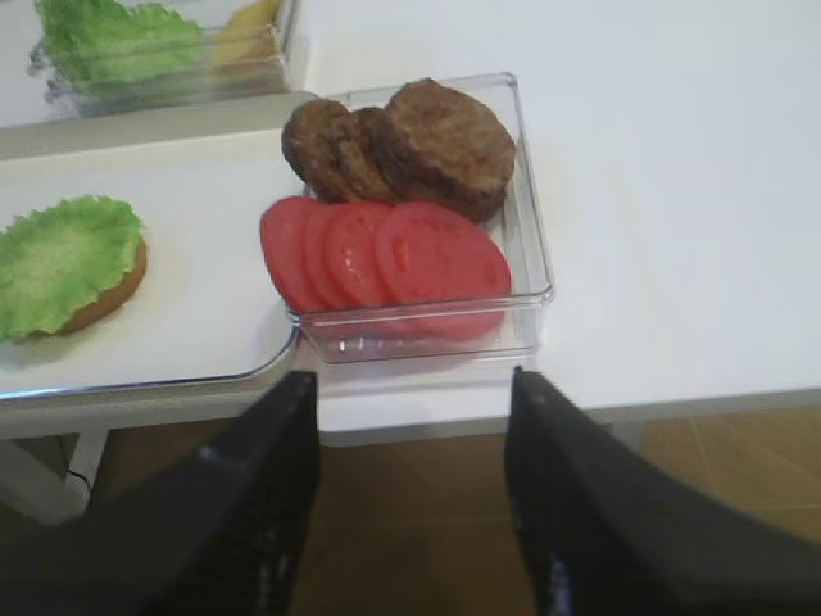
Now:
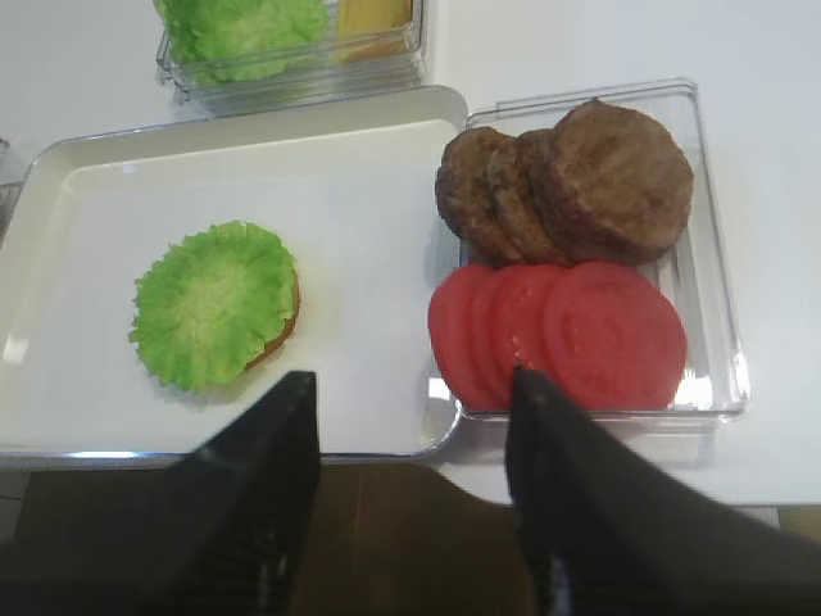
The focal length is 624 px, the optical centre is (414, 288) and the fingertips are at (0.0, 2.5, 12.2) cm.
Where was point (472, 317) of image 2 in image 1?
[306, 234]
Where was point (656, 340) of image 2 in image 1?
[482, 272]
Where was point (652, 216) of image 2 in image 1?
[477, 168]
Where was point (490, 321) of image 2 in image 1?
[324, 239]
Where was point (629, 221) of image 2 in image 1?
[456, 167]
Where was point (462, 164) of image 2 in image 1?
[308, 119]
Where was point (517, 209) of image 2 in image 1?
[358, 157]
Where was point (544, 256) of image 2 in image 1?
[382, 199]
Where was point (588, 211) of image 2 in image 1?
[417, 150]
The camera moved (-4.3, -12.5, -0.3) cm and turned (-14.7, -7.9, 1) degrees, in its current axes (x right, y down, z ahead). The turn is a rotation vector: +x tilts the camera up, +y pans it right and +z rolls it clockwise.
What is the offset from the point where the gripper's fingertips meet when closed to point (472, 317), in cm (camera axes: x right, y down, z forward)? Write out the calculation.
Same point in image 1: (306, 234)
Lens distortion: small
Without the rotation = (306, 234) rotated by (14.7, 7.9, -1) degrees = (388, 68)
Disparity in y = 68 - 317 = -249 px
Pixels from centre = 68 - 288 = -220 px
Depth = (focal length · move down - pixels from centre · move ahead) / disparity = (624 · (-12.5) - (-220) · (-0.3)) / (-249) = (-7800 - 66) / (-249) = -7866 / (-249) = 31.6 cm
Right of the camera = (x - centre x) · depth / focal length = (472 - 414) · 31.6 / 624 = 2.9 cm
Down from the camera = (y - centre y) · depth / focal length = (317 - 288) · 31.6 / 624 = 1.5 cm
From the fingertips = (right, down, depth) - fingertips = (2.9, 1.5, 31.6) - (0.0, 2.5, 12.2) = (2.9, -1.0, 19.4) cm
Would closing now pinch that exact spot? no
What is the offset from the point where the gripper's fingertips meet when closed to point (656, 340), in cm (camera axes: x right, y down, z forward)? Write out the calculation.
Same point in image 1: (482, 272)
Lens distortion: small
Without the rotation = (482, 272) rotated by (14.7, 7.9, -1) degrees = (574, 102)
Disparity in y = 102 - 340 = -238 px
Pixels from centre = 102 - 288 = -186 px
Depth = (focal length · move down - pixels from centre · move ahead) / disparity = (624 · (-12.5) - (-186) · (-0.3)) / (-238) = (-7800 - 55.8) / (-238) = -7855.8 / (-238) = 33.0 cm
Right of the camera = (x - centre x) · depth / focal length = (656 - 414) · 33.0 / 624 = 12.8 cm
Down from the camera = (y - centre y) · depth / focal length = (340 - 288) · 33.0 / 624 = 2.8 cm
From the fingertips = (right, down, depth) - fingertips = (12.8, 2.8, 33.0) - (0.0, 2.5, 12.2) = (12.8, 0.3, 20.8) cm
Would closing now pinch that exact spot? no
